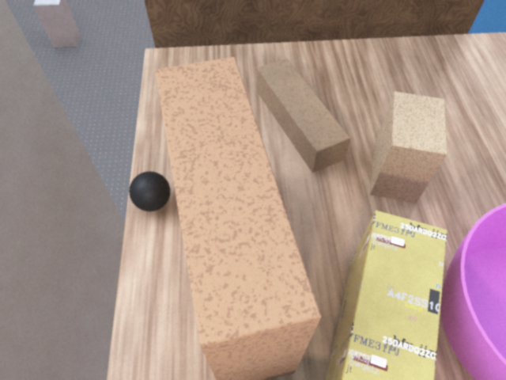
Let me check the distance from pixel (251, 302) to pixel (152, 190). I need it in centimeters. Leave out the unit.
21.2
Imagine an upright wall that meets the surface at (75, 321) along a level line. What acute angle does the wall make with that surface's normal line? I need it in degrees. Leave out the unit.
90
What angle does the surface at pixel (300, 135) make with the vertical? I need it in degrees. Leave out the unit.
1
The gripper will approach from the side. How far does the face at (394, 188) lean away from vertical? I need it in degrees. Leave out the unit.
0
